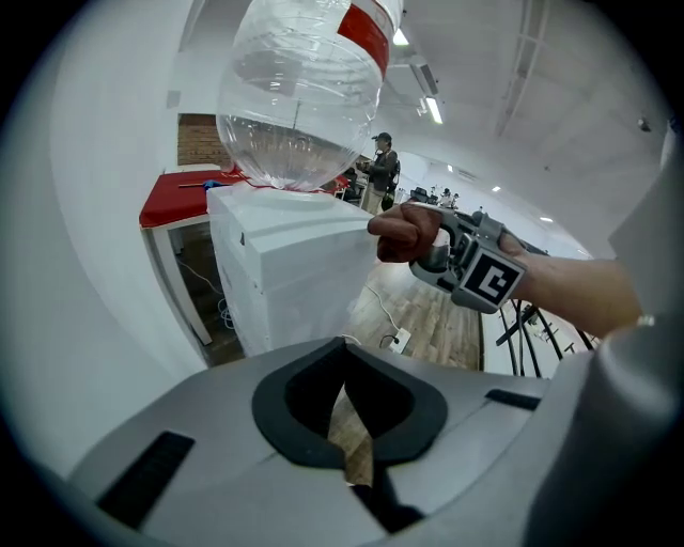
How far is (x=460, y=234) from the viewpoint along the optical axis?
0.635 feet

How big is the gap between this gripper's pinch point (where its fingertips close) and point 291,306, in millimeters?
134

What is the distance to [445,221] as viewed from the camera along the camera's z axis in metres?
0.201

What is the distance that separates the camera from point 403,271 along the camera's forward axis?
6.548ft

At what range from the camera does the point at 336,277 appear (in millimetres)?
279

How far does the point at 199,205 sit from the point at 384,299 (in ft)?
4.697

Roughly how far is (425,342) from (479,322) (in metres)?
0.976

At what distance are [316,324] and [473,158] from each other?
5.598 metres

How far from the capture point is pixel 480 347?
1.143 m

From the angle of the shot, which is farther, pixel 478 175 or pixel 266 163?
pixel 478 175

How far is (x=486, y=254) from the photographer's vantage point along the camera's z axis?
5.09 inches

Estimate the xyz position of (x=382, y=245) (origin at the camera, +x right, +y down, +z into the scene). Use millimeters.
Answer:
(56, -34, 222)

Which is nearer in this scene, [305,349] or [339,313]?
[305,349]

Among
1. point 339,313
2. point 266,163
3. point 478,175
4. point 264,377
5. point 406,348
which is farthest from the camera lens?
point 478,175

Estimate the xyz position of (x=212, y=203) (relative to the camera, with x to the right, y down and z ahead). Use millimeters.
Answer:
(-238, -120, 235)

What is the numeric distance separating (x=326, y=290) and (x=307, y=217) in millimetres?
128

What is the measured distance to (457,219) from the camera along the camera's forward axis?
0.622ft

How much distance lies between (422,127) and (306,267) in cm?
577.9

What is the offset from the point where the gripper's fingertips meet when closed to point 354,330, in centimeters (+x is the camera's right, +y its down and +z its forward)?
(7.6, 38.2, 98.1)

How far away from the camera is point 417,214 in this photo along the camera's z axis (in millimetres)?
198

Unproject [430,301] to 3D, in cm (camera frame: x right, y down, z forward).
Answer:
(93.5, 35.0, 157.6)

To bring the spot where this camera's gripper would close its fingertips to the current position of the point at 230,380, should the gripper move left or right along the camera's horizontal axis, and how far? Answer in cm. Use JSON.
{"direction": "left", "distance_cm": 5.7}

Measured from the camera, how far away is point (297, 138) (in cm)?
15.7

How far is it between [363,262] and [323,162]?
20.4 centimetres

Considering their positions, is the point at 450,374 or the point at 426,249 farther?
the point at 426,249

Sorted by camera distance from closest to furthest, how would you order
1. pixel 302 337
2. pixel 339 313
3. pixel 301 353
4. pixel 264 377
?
pixel 264 377
pixel 301 353
pixel 302 337
pixel 339 313

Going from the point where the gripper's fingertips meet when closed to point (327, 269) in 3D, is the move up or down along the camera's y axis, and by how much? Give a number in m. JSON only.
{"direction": "up", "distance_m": 0.052}
